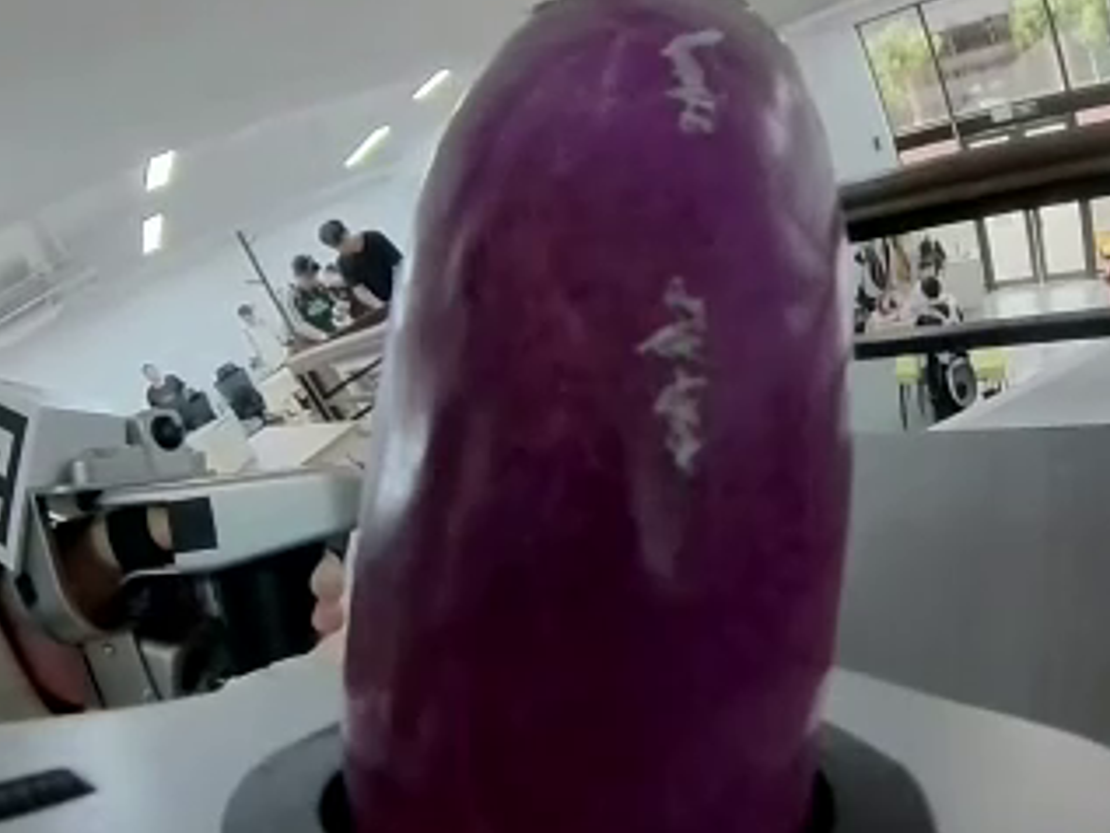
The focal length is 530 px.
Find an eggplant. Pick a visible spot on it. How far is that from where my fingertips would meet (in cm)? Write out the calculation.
Where the fingertips would meet: at (564, 612), depth: about 10.7 cm
Eggplant: at (600, 463), depth: about 5.6 cm
Ahead = object depth - fingertip depth = 5.6 - 10.7 = -5.1 cm
Right of the fingertips: about 0.7 cm
Down from the fingertips: about -4.2 cm
Straight-line distance = sqrt(ahead^2 + right^2 + down^2) = sqrt((-5.1)^2 + 0.7^2 + (-4.2)^2) = 6.6 cm
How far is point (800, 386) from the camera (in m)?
0.061
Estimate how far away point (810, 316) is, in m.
0.063
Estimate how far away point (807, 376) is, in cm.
6.2
